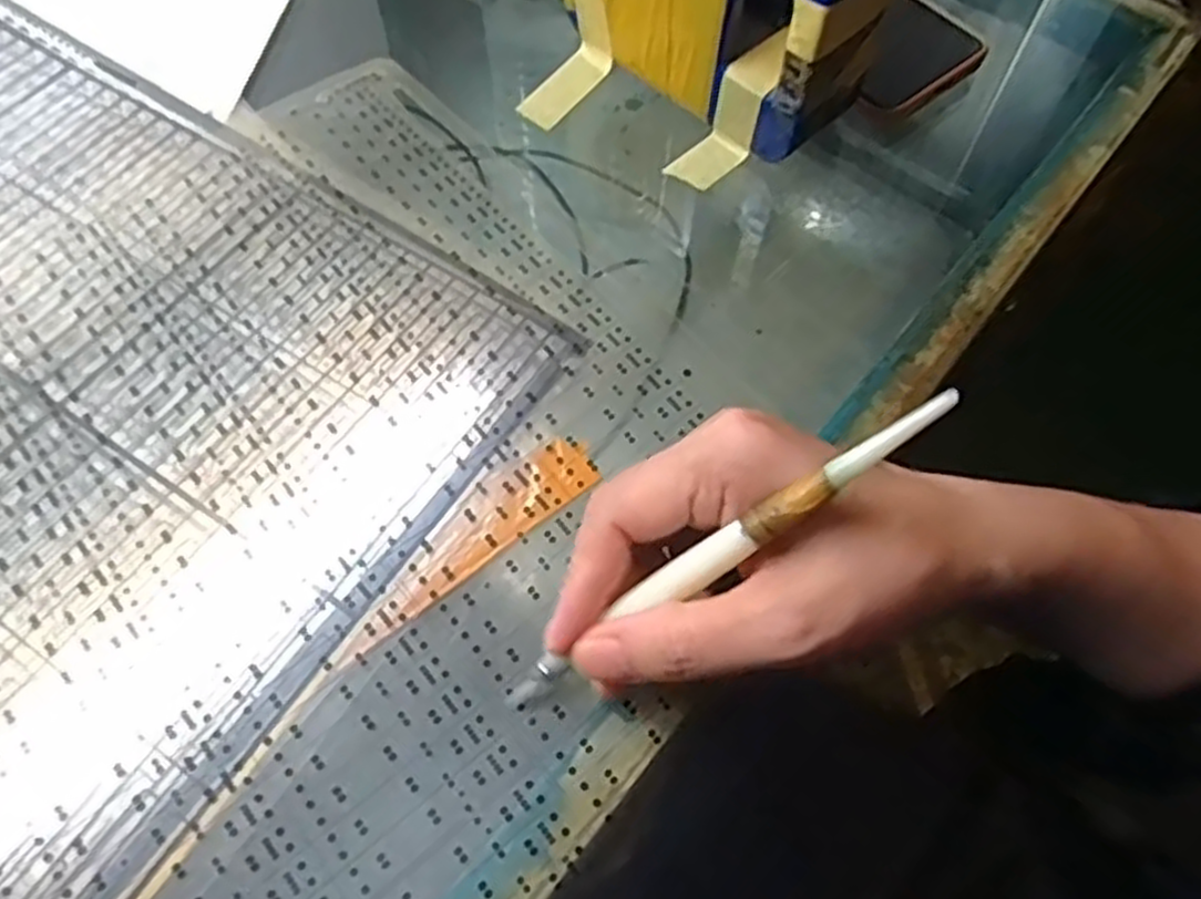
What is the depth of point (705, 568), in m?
0.228
